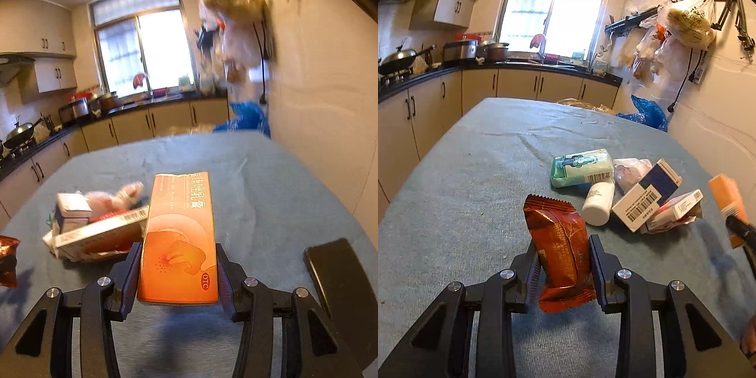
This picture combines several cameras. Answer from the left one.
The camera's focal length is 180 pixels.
closer to viewer the long orange medicine box at (179, 241) vs pixel (113, 198):
the long orange medicine box at (179, 241)
pixel (157, 227) depth (from camera):
11.0 cm
pixel (211, 248) → pixel (113, 198) length:
18.7 cm
distance pixel (78, 63) to the long orange medicine box at (179, 241):
253.9 cm
nearest pick (pixel (78, 63), pixel (48, 162)):
pixel (48, 162)
pixel (295, 265) camera distance:
15.4 cm
pixel (211, 248) distance from lens:
10.1 cm
